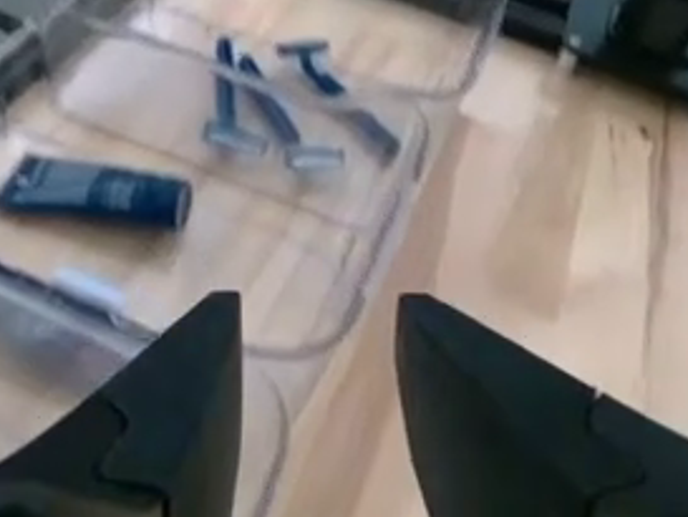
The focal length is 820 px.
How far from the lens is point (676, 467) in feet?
0.220

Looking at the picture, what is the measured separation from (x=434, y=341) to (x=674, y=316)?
422 millimetres

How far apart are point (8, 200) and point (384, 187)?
217 millimetres

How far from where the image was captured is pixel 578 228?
0.511 metres

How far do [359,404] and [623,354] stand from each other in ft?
0.496

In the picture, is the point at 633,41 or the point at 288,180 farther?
the point at 633,41

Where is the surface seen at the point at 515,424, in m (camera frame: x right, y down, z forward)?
(0.014, 0.014, 0.073)

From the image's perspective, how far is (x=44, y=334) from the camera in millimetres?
345

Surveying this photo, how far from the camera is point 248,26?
0.582 m

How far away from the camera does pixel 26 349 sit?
0.353m

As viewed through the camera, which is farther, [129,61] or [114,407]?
[129,61]

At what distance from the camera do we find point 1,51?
441 mm

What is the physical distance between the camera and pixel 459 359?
87 millimetres

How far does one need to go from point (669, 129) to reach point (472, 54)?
14.7 centimetres

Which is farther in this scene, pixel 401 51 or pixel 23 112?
pixel 401 51

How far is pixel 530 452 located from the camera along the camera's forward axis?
7.1cm

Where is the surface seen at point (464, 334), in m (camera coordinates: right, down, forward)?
(0.013, 0.008, 0.094)

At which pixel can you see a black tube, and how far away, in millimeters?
(89,192), 412 millimeters
